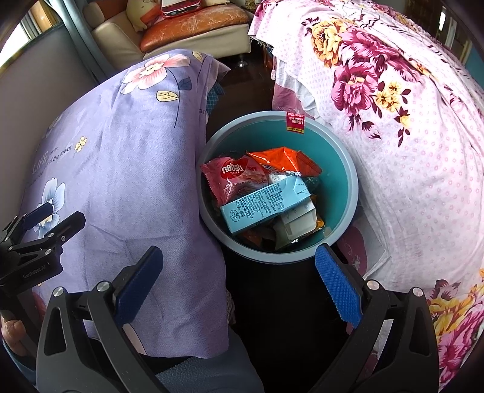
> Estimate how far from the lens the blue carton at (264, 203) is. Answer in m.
The camera is 0.239 m from the blue carton at (264, 203).
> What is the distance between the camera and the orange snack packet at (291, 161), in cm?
About 24.8 cm.
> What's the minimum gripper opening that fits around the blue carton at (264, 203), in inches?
Looks like 1.6 in.
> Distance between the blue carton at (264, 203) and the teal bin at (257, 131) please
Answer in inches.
About 5.5 in apart.
